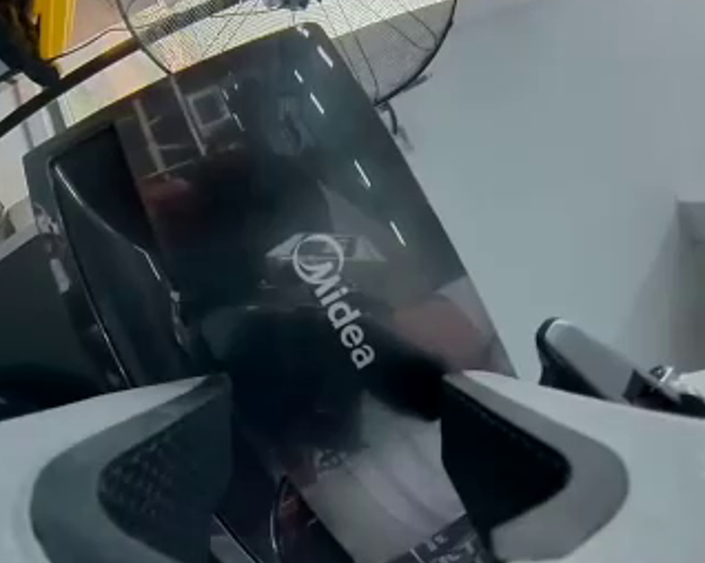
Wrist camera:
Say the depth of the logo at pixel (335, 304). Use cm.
10.1
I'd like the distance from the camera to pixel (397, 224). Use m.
0.103
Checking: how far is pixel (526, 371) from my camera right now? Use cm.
117.4
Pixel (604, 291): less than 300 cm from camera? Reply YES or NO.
YES
